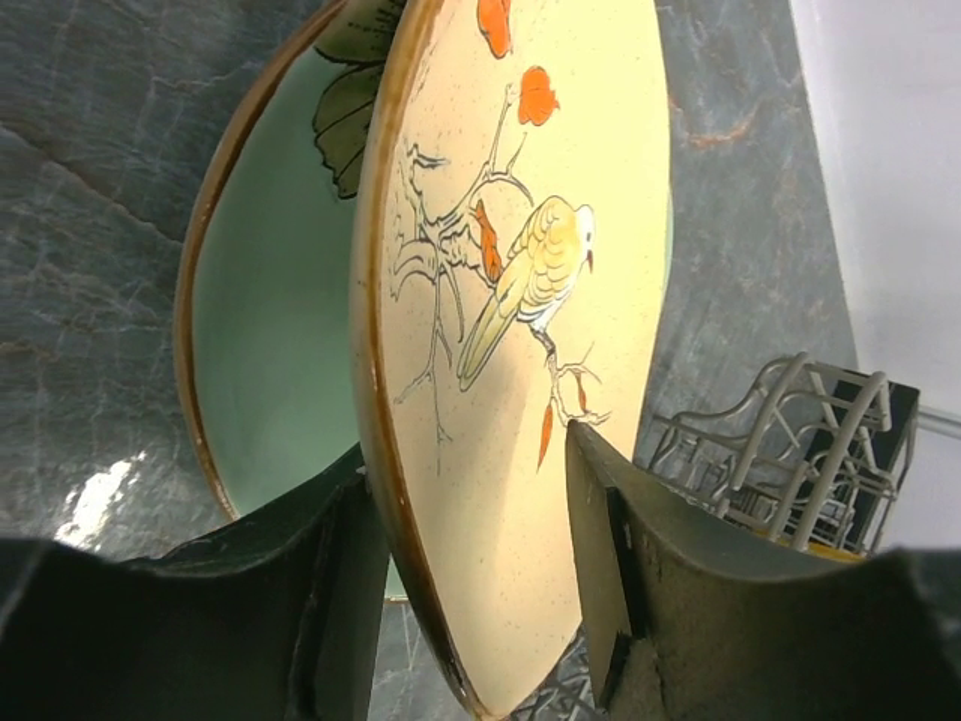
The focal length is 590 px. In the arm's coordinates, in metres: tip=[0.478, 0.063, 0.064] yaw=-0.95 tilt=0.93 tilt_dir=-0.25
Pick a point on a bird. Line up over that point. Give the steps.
Bird: pixel (548, 254)
Spot straight below the gripper: (364, 384)
Offset right in the image ≈ 0.035 m
Offset up in the image ≈ 0.040 m
Image right, in the arm's axes = (cos(yaw), sin(yaw)) = (cos(-0.95), sin(-0.95)) = (0.582, -0.813)
Image up, in the arm's axes = (-sin(yaw), cos(yaw)) = (0.813, 0.582)
Move = offset right × image right + offset up × image up = 0.035 × (0.582, -0.813) + 0.040 × (0.813, 0.582) = (0.053, -0.005) m
New position = tip + move = (0.478, 0.063) + (0.053, -0.005) = (0.531, 0.058) m
Distance to move = √(0.053² + (-0.005)²) = 0.053 m
Already lined up (within 0.02 m)? 0.053 ≥ 0.02, so no
